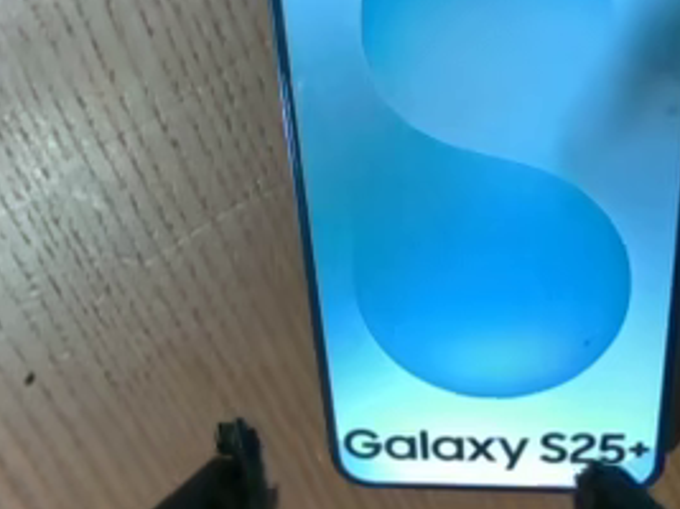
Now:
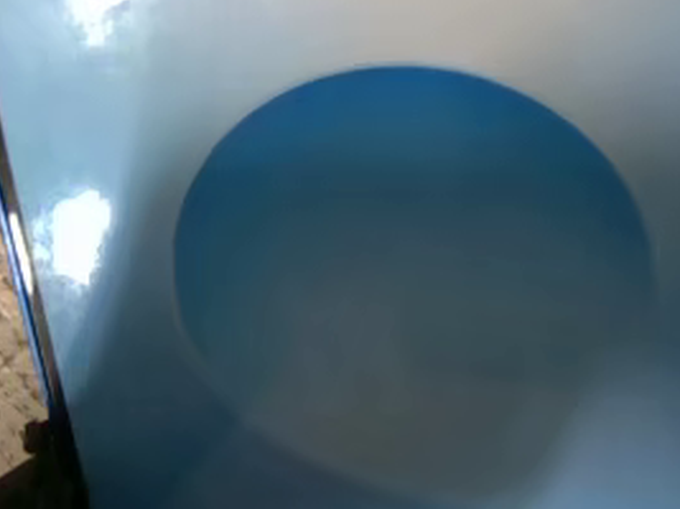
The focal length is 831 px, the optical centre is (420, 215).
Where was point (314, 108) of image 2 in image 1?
out of view
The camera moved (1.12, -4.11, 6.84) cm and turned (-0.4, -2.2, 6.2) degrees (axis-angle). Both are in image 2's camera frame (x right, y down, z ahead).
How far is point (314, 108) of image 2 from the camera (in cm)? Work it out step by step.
Same point in image 1: out of view, so can't triangulate
Depth by eye ≈ 6.8 cm
